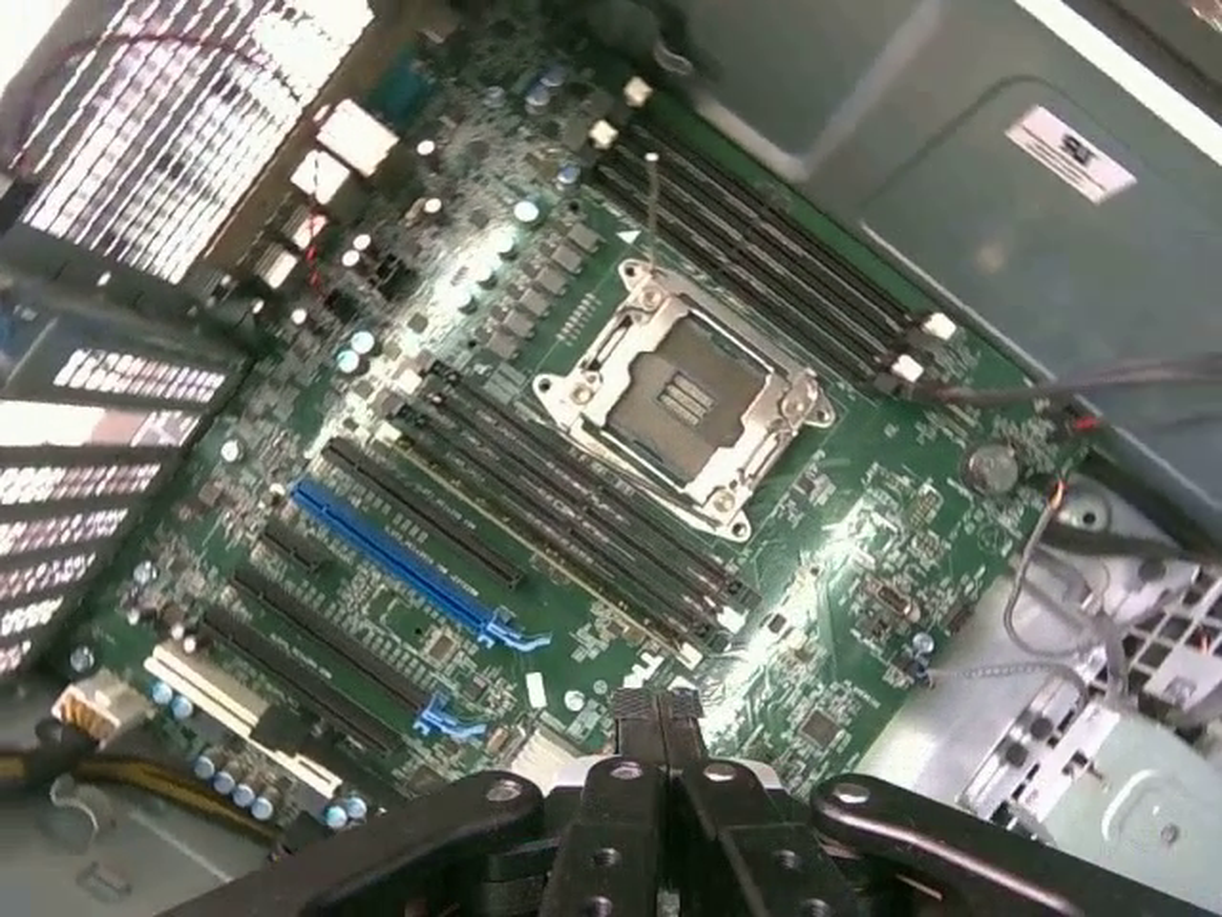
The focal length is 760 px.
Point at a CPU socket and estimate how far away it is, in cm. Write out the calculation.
Pixel: (680, 396)
Endpoints: (598, 337), (773, 463)
Span in the image = √((773 - 598)² + (463 - 337)²) = 216 px
True span ≈ 8.3 cm
Distance from the camera = focal length × true span / span in the image = 760 × 8.3 / 216 = 29.2 cm
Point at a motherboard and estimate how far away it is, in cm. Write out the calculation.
Pixel: (569, 457)
Endpoints: (261, 328), (888, 717)
Span in the image = √((888 - 261)² + (717 - 328)²) = 738 px
True span ≈ 29.0 cm
Distance from the camera = focal length × true span / span in the image = 760 × 29.0 / 738 = 29.9 cm
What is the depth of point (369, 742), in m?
0.286
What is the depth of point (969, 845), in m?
0.087
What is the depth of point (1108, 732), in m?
0.223
